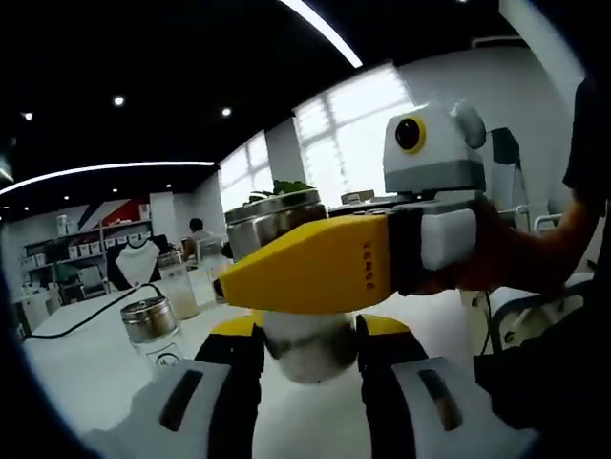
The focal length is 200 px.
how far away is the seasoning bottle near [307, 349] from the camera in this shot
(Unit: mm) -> Roughly 81 mm.
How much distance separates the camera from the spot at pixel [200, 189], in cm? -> Looks like 460.7 cm.
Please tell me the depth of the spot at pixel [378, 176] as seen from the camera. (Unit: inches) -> Around 87.9 in.
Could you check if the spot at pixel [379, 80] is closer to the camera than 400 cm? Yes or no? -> yes
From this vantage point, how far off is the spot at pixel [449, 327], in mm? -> Close to 132 mm.
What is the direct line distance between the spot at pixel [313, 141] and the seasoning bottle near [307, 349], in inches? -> Close to 112.7 in.
